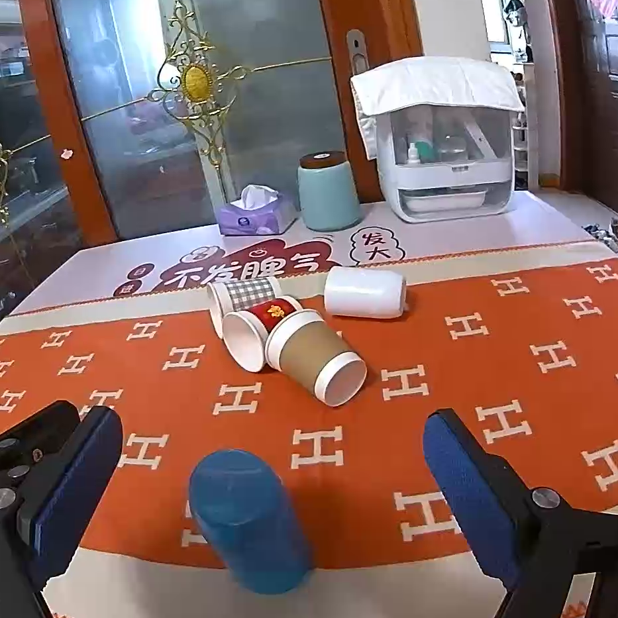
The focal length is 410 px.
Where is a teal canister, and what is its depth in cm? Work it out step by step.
Pixel: (328, 193)
Edge pixels: (318, 151), (336, 231)
Size in pixels = sqrt((336 - 318)^2 + (231 - 151)^2) = 82 px
Physical size: about 15.7 cm
Distance = focal length * physical size / size in pixels = 410 * 15.7 / 82 = 78.5 cm
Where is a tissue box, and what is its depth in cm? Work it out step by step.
Pixel: (256, 212)
Edge pixels: (256, 185), (256, 235)
Size in pixels = 235 - 185 = 50 px
Physical size: about 10.4 cm
Distance = focal length * physical size / size in pixels = 410 * 10.4 / 50 = 85.3 cm
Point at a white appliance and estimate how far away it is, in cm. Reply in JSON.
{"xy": [444, 143], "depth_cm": 65.7}
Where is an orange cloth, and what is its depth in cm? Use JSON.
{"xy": [554, 381], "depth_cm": 34.4}
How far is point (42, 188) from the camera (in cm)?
100.4
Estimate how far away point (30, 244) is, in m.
1.109
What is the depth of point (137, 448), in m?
0.390
